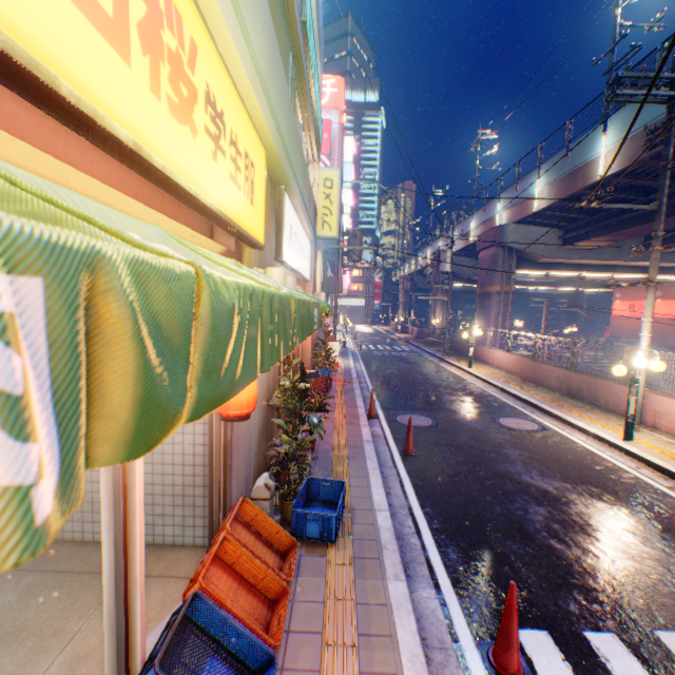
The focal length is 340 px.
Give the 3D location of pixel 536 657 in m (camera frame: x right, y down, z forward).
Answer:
(1.96, 3.15, 3.32)

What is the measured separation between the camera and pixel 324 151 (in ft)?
143

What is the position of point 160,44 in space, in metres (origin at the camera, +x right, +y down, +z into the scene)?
(-1.05, -1.75, 2.01)

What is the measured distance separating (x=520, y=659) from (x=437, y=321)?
115ft

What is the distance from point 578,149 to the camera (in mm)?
16578

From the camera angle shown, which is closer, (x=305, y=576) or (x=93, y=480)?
(x=305, y=576)

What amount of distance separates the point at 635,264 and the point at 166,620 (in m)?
31.5

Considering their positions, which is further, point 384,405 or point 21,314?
point 384,405

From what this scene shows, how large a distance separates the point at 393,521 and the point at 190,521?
119 inches

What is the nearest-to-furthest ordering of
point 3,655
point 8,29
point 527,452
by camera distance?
point 8,29 → point 3,655 → point 527,452

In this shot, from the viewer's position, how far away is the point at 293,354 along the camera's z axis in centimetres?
1162

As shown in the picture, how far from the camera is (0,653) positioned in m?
2.98

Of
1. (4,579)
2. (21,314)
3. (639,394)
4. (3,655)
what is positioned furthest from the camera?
(639,394)

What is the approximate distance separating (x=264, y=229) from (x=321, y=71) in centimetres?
1066

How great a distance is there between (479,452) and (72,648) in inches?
304

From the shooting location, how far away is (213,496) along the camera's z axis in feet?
13.6

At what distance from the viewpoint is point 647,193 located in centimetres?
1661

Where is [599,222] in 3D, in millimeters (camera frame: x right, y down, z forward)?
(15240, -6715, 19625)

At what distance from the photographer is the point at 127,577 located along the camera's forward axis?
2277 mm

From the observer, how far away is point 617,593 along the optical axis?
4141mm

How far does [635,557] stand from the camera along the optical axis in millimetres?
4773

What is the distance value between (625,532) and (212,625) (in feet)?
20.3

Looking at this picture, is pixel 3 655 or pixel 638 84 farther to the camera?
pixel 638 84
